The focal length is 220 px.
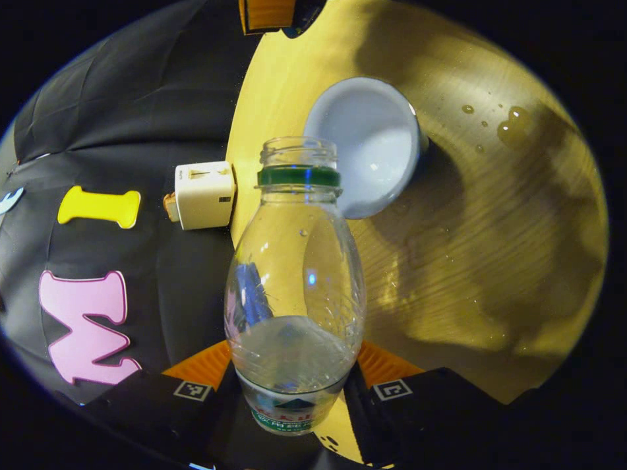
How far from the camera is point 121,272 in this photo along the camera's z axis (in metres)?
0.349

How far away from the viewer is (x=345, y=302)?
0.074 metres

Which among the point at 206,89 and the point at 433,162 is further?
the point at 206,89

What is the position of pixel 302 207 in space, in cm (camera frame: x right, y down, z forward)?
(-0.4, -1.1, 7.5)

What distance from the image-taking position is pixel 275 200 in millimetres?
77

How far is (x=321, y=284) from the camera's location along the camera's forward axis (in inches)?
2.81

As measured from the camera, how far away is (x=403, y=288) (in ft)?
0.442

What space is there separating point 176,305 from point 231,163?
0.443m

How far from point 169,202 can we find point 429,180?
596mm

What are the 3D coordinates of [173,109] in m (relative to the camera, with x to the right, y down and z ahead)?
(-0.436, -0.481, 0.456)

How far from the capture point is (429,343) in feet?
0.368

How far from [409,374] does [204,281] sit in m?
0.511

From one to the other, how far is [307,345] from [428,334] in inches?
3.86

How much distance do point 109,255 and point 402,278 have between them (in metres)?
0.627

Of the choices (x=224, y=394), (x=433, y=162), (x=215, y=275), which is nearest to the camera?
(x=224, y=394)

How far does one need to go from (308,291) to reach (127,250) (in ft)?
1.905

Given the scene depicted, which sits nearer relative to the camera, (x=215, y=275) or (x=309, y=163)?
(x=309, y=163)

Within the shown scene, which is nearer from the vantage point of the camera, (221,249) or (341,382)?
(341,382)

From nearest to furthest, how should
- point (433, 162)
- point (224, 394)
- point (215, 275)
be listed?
1. point (224, 394)
2. point (433, 162)
3. point (215, 275)

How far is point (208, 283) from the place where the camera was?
1.535 feet

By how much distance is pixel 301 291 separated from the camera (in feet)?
0.227

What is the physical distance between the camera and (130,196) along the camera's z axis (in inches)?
18.35

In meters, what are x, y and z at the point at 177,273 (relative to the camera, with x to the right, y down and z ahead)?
(-0.338, 0.111, 0.438)
